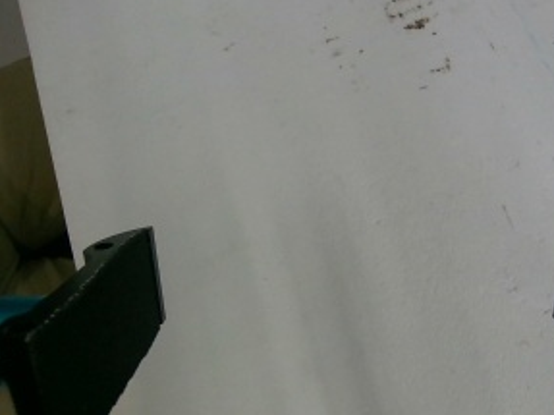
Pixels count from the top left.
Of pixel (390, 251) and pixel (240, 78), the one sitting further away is pixel (240, 78).
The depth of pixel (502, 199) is 22.4 centimeters.
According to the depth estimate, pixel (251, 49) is 26.7 centimeters from the camera.
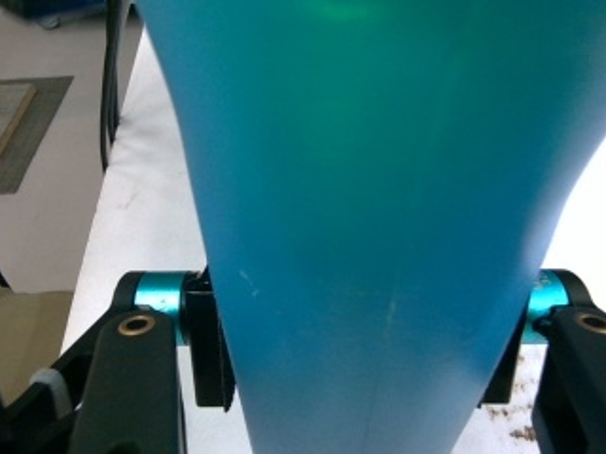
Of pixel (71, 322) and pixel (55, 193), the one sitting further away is pixel (55, 193).
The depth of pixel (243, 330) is 6.9 centimeters.
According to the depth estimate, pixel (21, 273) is 107.1 centimeters from the camera.
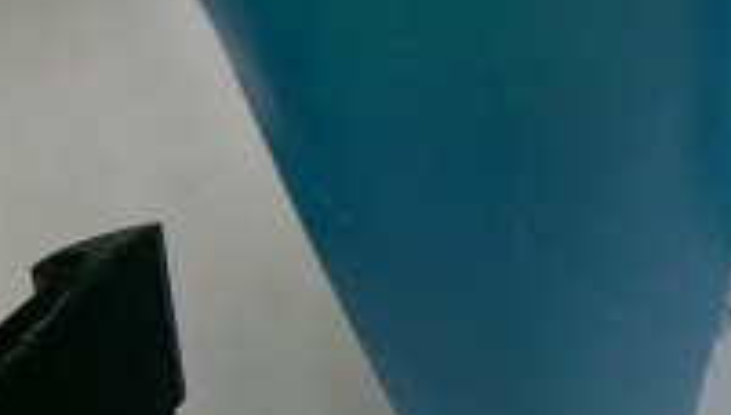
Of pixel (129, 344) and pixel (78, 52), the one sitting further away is pixel (78, 52).
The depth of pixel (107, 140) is 24.8 centimeters.
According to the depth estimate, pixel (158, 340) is 9.8 centimeters from the camera.
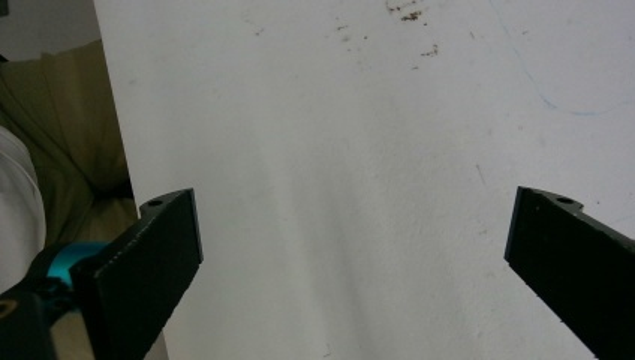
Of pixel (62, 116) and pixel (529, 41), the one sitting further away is pixel (62, 116).
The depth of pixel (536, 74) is 23.7 centimeters.
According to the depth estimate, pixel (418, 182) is 22.5 centimeters from the camera.
